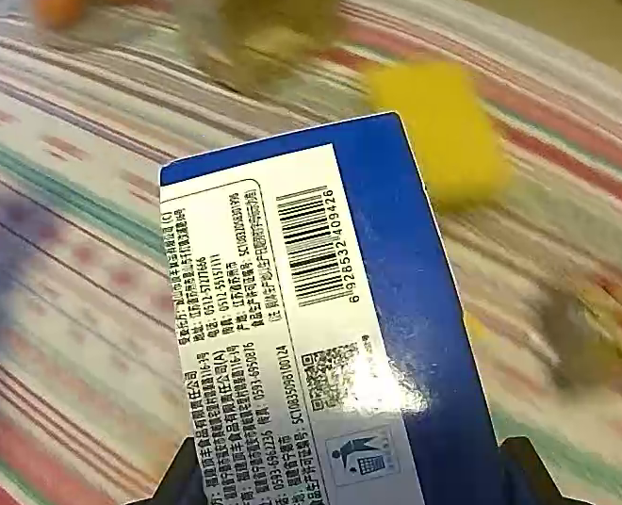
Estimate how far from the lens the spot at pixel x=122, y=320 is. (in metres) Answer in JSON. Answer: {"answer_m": 0.252}
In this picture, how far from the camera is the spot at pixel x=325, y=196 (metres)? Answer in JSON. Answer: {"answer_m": 0.120}
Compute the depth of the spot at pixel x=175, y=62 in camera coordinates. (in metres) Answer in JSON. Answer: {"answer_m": 0.335}
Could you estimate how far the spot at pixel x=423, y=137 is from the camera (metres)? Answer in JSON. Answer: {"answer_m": 0.267}
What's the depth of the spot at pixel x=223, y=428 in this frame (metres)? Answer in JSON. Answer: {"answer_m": 0.104}
